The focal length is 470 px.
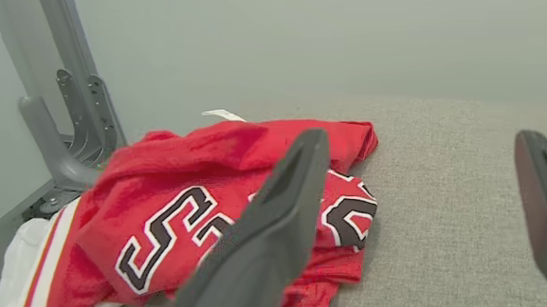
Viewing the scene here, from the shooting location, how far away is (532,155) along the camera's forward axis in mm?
87

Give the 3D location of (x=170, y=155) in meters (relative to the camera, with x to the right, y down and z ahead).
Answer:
(-0.056, 0.001, 0.291)

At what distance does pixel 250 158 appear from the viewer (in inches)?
12.27

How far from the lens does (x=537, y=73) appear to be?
662 millimetres

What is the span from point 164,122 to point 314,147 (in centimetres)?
95.0

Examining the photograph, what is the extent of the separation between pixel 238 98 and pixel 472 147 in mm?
605

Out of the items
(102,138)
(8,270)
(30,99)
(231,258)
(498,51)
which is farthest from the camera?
(102,138)

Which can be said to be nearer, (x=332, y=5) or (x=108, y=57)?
(x=332, y=5)

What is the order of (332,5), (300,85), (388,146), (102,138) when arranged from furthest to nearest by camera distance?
(102,138) > (300,85) > (332,5) > (388,146)

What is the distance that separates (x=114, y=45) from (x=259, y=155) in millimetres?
744

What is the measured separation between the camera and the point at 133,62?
973 millimetres

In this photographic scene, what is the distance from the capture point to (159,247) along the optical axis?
0.873 ft

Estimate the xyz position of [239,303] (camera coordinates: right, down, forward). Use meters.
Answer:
(-0.004, 0.021, 0.071)

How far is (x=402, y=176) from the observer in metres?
0.34

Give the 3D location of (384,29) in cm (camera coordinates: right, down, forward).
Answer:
(17.7, -20.3, 73.3)

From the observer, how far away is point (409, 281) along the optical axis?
0.864ft

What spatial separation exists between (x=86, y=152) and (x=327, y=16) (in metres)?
0.61

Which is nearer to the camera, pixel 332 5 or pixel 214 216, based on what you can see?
pixel 214 216

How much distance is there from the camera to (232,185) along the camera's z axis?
30.2 cm

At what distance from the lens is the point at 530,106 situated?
1.354 ft

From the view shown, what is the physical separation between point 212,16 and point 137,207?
24.61 inches

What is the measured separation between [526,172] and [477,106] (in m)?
0.38

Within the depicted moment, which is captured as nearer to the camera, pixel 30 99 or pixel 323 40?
pixel 323 40
